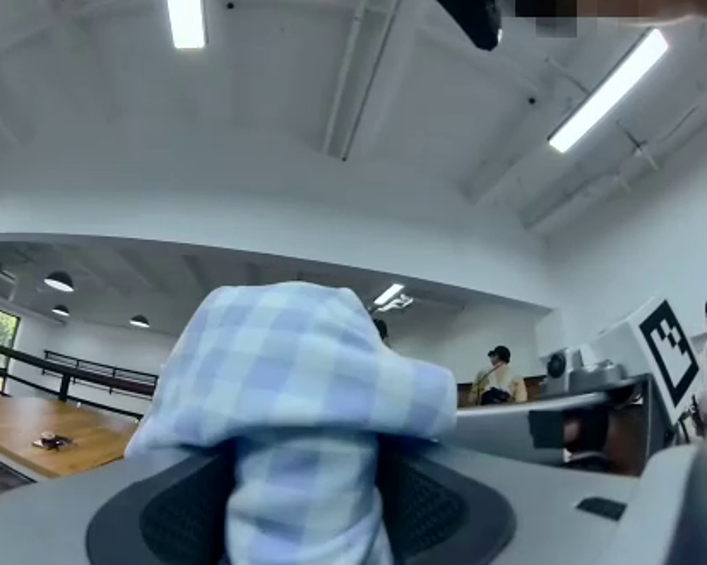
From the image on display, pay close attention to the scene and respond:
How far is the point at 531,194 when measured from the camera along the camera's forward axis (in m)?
2.855

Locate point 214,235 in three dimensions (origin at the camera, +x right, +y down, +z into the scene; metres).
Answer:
(-1.123, -0.417, 1.934)

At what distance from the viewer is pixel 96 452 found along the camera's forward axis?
0.522 metres

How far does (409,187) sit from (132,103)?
10.490 feet

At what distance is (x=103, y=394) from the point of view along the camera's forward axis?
4.244 metres

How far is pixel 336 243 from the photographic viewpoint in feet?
7.285

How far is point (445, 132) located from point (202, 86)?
2.428 metres

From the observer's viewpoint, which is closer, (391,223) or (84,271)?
(391,223)

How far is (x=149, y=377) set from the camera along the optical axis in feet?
15.947

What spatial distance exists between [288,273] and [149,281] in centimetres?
359.4

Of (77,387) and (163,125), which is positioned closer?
(163,125)

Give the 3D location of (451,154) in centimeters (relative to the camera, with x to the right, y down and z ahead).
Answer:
(107.5, -137.9, 270.4)

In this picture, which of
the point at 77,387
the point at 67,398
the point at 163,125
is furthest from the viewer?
the point at 77,387

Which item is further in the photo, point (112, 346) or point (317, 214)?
point (112, 346)

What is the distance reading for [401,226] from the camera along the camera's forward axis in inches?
99.16

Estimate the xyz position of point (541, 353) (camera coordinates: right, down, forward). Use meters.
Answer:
(2.339, 0.788, 2.846)

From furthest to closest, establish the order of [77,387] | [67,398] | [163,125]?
[77,387] > [163,125] > [67,398]

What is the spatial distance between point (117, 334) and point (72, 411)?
6.055 metres

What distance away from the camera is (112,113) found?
1974mm

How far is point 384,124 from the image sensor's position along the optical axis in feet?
8.044

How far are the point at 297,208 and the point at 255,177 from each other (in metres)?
0.531

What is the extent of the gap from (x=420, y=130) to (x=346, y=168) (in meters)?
0.835

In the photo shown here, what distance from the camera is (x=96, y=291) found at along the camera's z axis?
5.006 metres
